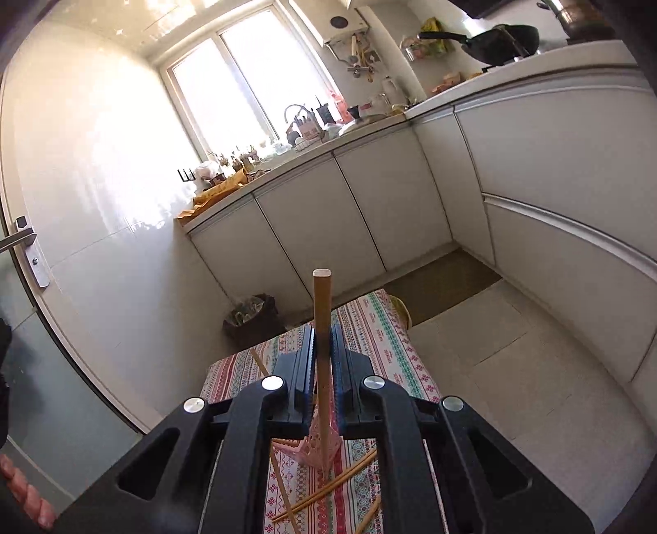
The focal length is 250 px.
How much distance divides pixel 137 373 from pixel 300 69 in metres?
1.957

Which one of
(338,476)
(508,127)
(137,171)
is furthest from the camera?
(137,171)

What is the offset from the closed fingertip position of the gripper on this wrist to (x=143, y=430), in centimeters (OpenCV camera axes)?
(-41.2, 32.5, 25.0)

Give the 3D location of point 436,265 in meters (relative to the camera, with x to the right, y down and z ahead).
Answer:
(0.588, -0.034, 1.233)

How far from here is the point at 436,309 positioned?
0.974 m

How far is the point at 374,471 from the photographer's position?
28.6 centimetres

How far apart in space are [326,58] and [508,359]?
6.159 feet

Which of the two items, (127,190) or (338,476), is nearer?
(338,476)

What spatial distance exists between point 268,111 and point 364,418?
1900 mm

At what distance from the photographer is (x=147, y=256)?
31.76 inches

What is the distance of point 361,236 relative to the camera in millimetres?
1181

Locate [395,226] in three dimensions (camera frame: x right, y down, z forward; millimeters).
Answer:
(343, -216, 1169)

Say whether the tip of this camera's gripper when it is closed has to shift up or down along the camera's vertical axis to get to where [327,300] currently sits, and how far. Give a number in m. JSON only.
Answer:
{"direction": "up", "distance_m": 0.025}

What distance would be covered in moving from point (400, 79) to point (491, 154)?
107.3 cm

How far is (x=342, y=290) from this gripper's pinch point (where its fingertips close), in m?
1.168

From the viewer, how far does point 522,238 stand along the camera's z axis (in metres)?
0.605

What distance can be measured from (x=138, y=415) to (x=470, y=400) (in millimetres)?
868

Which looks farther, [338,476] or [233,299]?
[233,299]

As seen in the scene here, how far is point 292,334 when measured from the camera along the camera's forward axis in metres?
0.719

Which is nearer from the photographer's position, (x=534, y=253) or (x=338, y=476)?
(x=338, y=476)

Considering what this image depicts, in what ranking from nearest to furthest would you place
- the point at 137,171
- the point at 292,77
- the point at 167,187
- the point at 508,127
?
the point at 508,127 → the point at 137,171 → the point at 167,187 → the point at 292,77

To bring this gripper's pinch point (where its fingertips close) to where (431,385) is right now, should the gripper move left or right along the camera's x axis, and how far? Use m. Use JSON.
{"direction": "right", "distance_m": 0.187}

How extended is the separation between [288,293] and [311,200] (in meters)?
0.478

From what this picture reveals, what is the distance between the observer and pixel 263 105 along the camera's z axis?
4.857 feet

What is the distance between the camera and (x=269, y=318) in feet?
3.564

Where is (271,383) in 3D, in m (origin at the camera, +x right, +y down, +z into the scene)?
(-0.018, 0.037, 0.078)

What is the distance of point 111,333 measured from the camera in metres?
0.520
